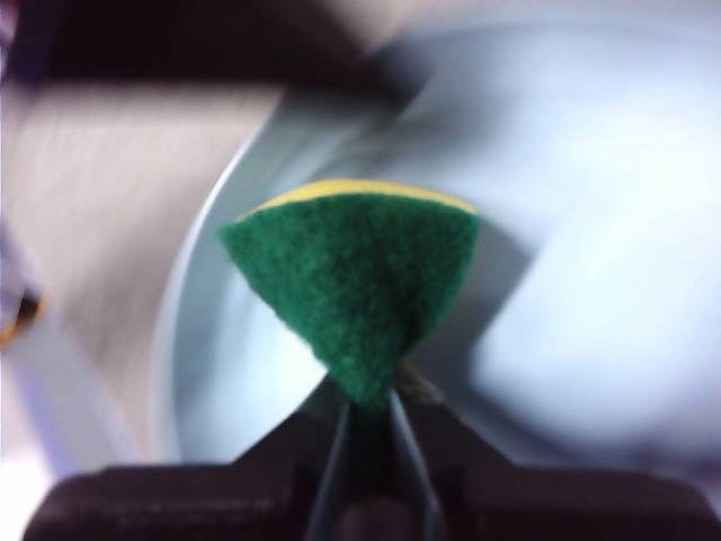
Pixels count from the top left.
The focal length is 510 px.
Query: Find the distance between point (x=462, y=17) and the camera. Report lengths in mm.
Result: About 133 millimeters.
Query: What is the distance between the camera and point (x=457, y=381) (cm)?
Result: About 15.8 centimeters.
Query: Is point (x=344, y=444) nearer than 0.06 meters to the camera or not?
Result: No.
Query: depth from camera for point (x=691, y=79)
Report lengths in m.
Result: About 0.130 meters.
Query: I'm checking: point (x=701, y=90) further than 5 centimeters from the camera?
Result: Yes.
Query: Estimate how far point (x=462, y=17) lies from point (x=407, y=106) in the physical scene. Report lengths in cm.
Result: About 2.8 centimeters.
